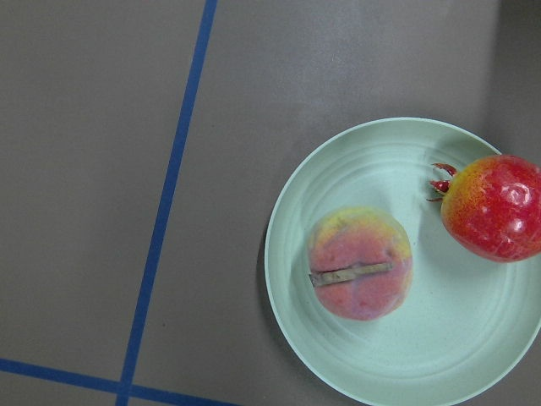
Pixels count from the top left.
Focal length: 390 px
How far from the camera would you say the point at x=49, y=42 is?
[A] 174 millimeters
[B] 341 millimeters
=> [B]
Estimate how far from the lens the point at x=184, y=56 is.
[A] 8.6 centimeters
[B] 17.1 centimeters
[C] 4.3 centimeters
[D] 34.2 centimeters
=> [D]
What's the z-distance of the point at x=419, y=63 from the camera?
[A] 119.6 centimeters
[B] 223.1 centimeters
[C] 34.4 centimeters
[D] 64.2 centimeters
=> [C]
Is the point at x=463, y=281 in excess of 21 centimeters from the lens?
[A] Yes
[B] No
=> [A]
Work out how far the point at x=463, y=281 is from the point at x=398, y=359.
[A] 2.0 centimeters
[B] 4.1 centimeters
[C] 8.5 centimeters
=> [C]
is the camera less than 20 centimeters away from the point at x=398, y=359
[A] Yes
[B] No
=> [B]
